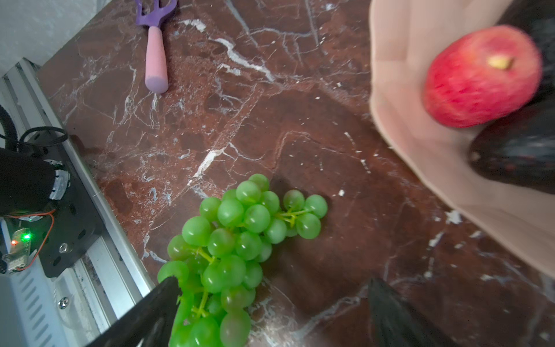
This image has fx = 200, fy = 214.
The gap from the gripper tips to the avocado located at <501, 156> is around 158 millimeters.
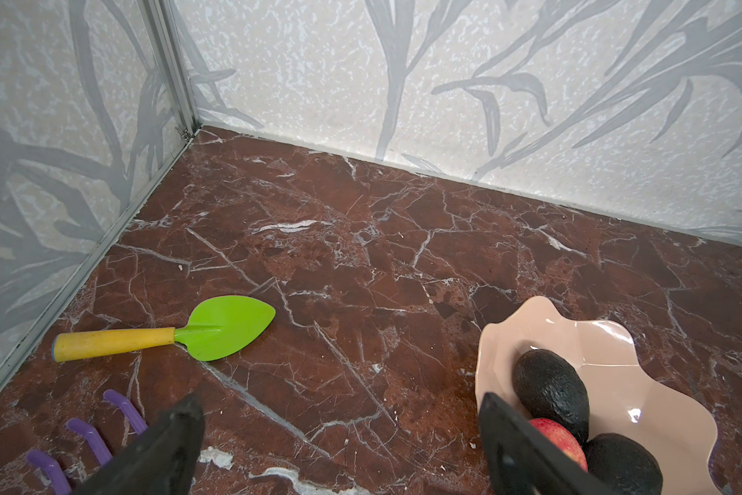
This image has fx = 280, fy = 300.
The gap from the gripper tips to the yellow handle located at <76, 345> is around 317 millimeters.
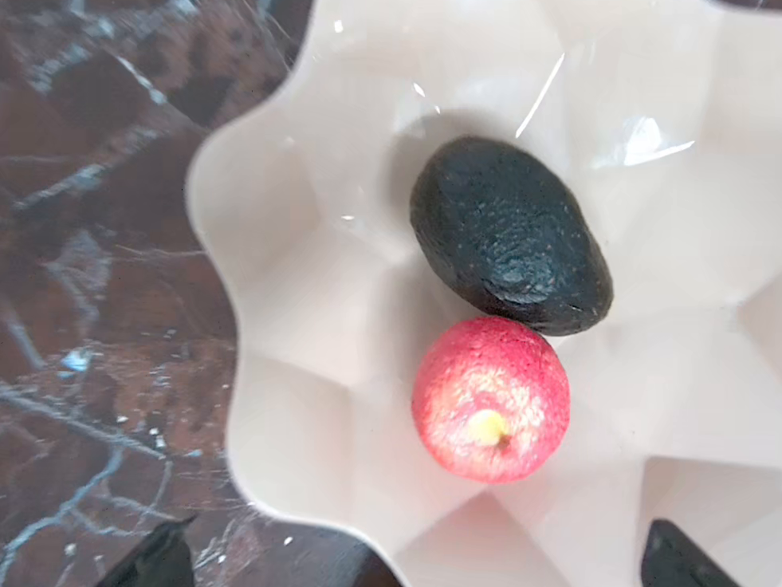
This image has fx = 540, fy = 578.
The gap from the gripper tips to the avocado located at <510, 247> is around 118 millimeters.
